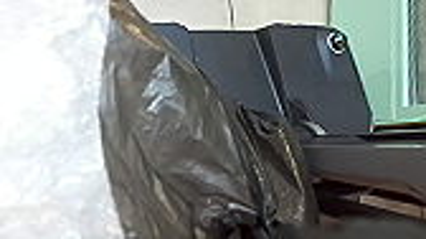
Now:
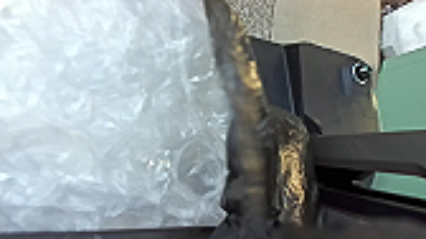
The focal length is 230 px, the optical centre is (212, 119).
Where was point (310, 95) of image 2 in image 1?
[291, 78]
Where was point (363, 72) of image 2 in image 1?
[339, 41]
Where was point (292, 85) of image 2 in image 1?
[271, 72]
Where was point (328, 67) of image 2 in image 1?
[303, 44]
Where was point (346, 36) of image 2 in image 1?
[314, 0]
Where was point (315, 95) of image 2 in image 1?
[296, 77]
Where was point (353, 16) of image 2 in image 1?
out of view
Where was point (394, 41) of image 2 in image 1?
out of view
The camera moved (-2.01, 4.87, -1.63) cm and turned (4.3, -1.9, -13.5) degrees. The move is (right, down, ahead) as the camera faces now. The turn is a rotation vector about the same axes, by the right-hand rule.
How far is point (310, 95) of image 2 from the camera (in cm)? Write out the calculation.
Match in image 1: (291, 78)
Lens distortion: small
Without the rotation = (291, 78) rotated by (-4.3, 1.9, 13.5) degrees = (304, 116)
Shift in y = 116 - 95 = 21 px
Pixels from centre = 116 - 119 = -3 px
Depth = (focal length · move down - pixels from centre · move ahead) / shift = (230 · 4.87 - (-3) · (-1.63)) / 21 = (1120.1 - 4.89) / 21 = 1115.21 / 21 = 53.1 cm
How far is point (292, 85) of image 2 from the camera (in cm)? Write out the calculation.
Match in image 1: (271, 72)
Lens distortion: small
Without the rotation = (271, 72) rotated by (-4.3, 1.9, 13.5) degrees = (286, 105)
Shift in y = 105 - 85 = 20 px
Pixels from centre = 105 - 119 = -14 px
Depth = (focal length · move down - pixels from centre · move ahead) / shift = (230 · 4.87 - (-14) · (-1.63)) / 20 = (1120.1 - 22.82) / 20 = 1097.28 / 20 = 54.9 cm
